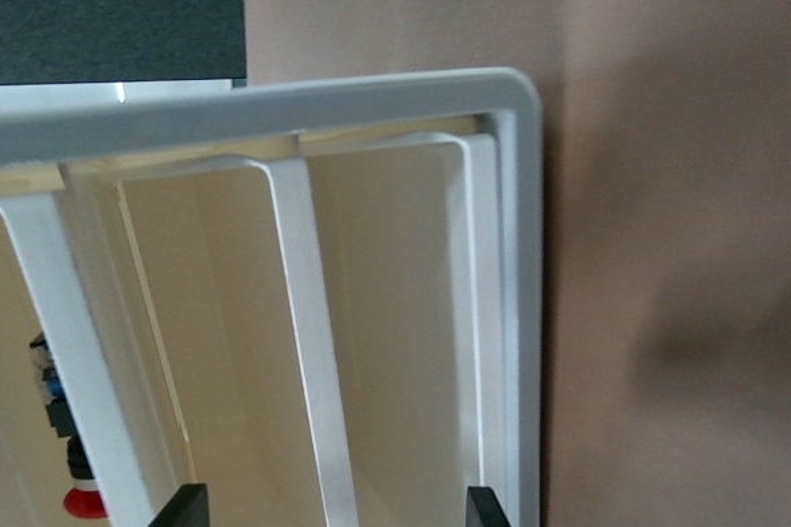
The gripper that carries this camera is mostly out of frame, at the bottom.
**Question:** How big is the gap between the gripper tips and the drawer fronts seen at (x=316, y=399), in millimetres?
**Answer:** Something like 39 millimetres.

